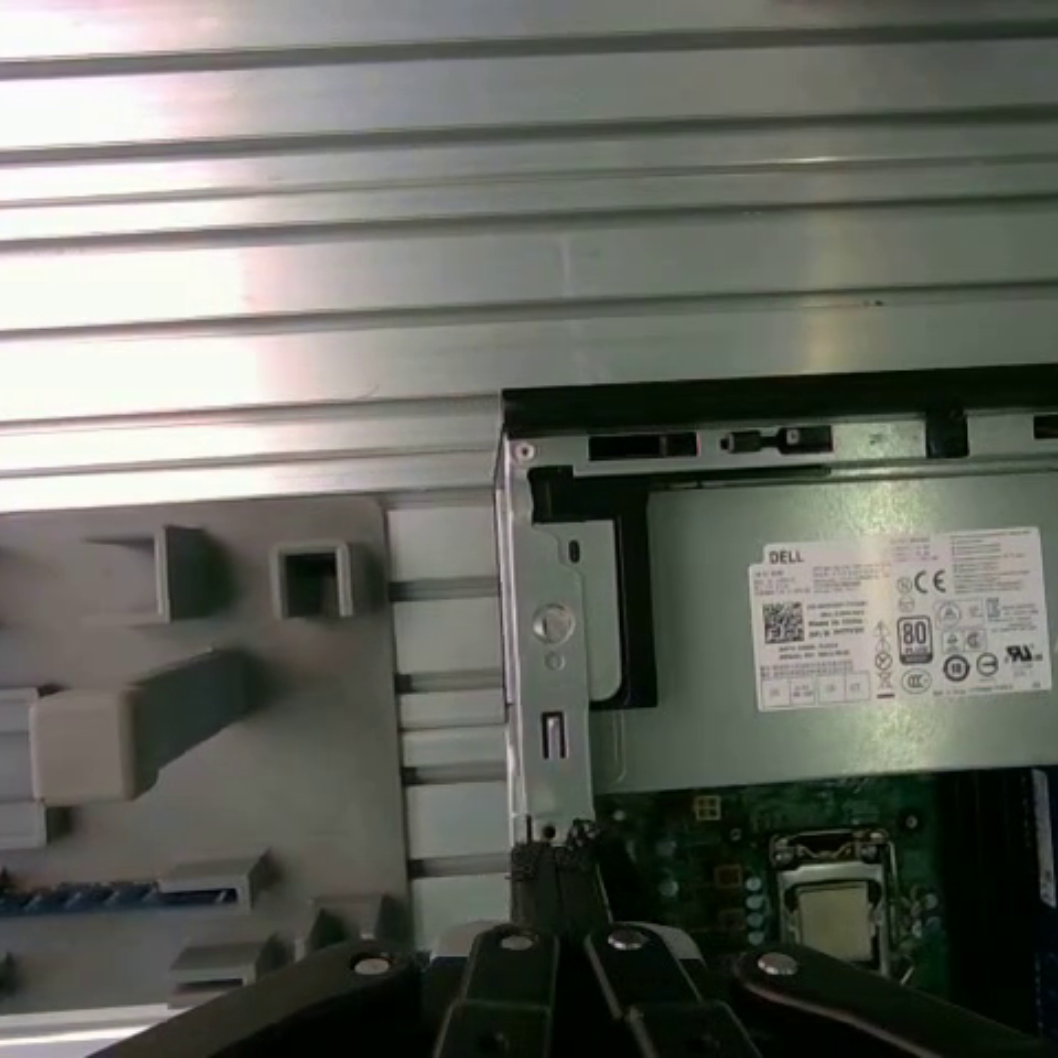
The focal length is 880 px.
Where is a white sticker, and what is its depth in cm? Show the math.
Pixel: (871, 618)
Opposite edges: (752, 628), (1044, 609)
Apparent size = sqrt((1044 - 752)^2 + (628 - 609)^2) = 293 px
True size: about 7.7 cm
Depth = focal length * true size / apparent size = 880 * 7.7 / 293 = 23.1 cm
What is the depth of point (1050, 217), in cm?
38.9
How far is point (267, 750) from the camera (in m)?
0.369
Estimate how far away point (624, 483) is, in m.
0.213
